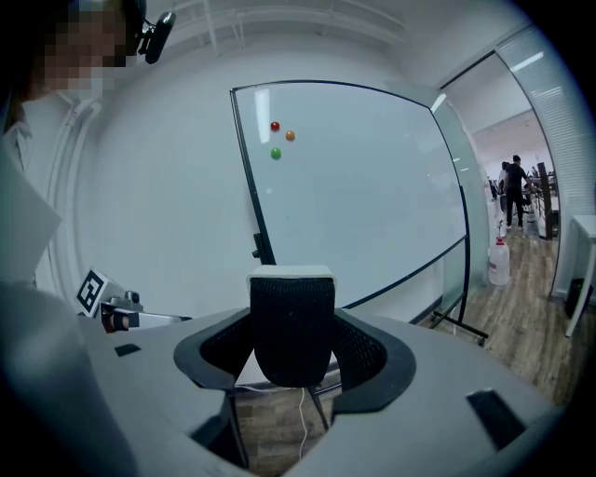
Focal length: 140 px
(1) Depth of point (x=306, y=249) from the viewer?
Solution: 0.415 m
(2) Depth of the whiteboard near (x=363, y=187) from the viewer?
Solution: 0.437 m
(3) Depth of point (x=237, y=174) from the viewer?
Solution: 0.383 m
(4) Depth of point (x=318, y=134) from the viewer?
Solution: 0.407 m
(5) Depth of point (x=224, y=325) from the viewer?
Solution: 0.071 m
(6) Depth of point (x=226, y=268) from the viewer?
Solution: 0.394 m
